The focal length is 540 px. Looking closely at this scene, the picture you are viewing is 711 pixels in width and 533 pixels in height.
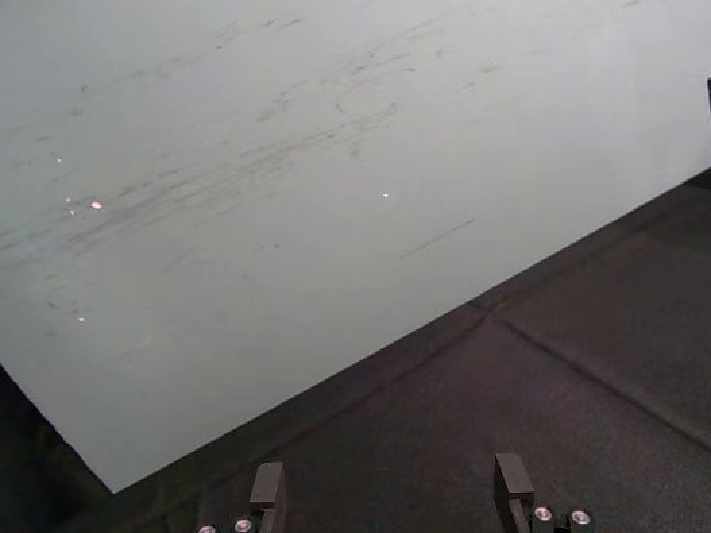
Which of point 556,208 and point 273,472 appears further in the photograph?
point 556,208

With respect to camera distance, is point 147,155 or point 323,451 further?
point 147,155

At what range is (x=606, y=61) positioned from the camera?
0.703 meters

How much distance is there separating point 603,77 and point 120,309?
0.692 m

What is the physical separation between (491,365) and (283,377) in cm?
30.8

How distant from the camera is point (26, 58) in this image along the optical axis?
60.4 cm

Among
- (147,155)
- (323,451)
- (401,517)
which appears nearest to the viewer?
(401,517)

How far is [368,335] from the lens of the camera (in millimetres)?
717

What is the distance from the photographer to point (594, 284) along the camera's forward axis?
53.8 centimetres

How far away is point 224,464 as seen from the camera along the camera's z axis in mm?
538

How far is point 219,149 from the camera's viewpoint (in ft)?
2.063

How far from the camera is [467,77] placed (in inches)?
25.96

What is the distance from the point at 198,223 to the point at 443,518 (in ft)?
1.430

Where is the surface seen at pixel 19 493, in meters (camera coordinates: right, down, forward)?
(-0.376, 0.255, 0.602)

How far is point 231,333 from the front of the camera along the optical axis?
68.1 cm

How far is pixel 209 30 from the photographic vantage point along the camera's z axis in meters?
0.606

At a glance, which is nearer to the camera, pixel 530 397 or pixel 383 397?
pixel 530 397

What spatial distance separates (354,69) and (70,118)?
327mm

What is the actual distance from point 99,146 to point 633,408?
60.0cm

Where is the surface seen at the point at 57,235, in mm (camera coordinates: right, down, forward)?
(-348, -36, 634)

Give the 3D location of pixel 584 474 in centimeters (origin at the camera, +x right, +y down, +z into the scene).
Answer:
(15.0, 13.6, 34.0)

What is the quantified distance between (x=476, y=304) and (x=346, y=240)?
0.182 m

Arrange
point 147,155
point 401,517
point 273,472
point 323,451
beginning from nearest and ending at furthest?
point 273,472
point 401,517
point 323,451
point 147,155
